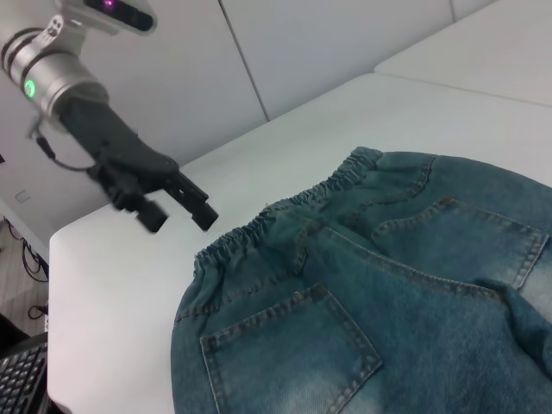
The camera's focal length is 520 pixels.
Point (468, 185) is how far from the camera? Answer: ~49.6 centimetres
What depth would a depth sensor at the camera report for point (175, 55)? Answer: ~84.4 centimetres
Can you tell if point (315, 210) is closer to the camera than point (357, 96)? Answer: yes
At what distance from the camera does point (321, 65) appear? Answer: ~94.1 centimetres
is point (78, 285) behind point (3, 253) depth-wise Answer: no
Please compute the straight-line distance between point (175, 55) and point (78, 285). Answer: ~39.9 centimetres
